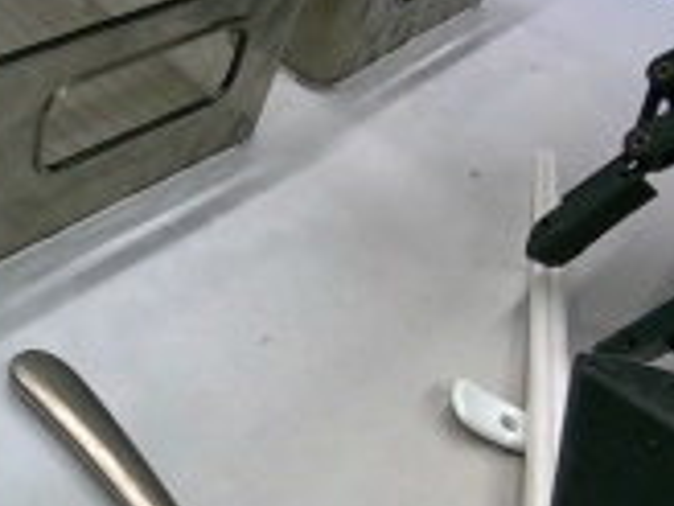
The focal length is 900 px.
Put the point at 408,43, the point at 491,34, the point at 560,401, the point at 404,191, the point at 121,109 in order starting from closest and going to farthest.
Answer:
the point at 560,401
the point at 121,109
the point at 404,191
the point at 408,43
the point at 491,34

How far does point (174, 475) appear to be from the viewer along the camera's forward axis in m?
0.232

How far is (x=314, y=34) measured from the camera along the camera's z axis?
0.373 metres

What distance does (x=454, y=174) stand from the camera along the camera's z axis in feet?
1.230

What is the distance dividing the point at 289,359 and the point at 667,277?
17.1cm

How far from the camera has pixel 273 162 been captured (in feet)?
1.122

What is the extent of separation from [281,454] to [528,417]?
84mm

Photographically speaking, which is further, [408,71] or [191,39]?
[408,71]

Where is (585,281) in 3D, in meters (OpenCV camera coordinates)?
(0.089, 0.012, 0.355)

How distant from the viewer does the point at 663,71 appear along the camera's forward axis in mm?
303

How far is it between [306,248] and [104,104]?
9.3 cm

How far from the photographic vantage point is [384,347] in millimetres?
294

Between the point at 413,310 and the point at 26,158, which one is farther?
the point at 413,310

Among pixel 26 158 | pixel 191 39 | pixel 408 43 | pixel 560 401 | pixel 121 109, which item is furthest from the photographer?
pixel 408 43

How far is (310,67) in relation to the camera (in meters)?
0.381

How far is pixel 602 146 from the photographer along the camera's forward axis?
428mm

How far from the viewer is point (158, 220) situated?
11.78 inches

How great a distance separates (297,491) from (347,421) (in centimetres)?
3.1

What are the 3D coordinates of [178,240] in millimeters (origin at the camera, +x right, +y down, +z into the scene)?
(-53, -4, 295)

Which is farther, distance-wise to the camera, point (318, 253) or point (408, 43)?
point (408, 43)

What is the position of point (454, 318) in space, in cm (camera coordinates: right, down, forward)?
(3.8, 2.3, 31.5)

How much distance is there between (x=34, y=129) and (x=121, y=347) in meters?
0.068
